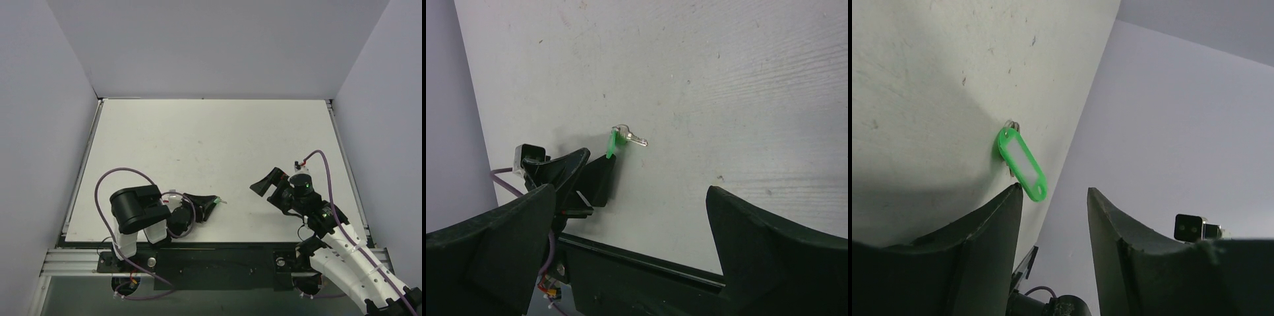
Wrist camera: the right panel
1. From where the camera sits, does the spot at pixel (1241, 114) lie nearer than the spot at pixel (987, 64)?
No.
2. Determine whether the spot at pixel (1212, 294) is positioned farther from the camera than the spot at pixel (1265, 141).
No.
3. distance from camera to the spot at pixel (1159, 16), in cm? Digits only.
75
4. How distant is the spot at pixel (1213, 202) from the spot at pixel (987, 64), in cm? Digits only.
79
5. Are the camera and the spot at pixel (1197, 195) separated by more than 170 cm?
No.
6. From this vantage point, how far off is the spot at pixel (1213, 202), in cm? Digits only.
73
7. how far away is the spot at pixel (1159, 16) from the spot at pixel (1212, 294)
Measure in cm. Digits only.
88
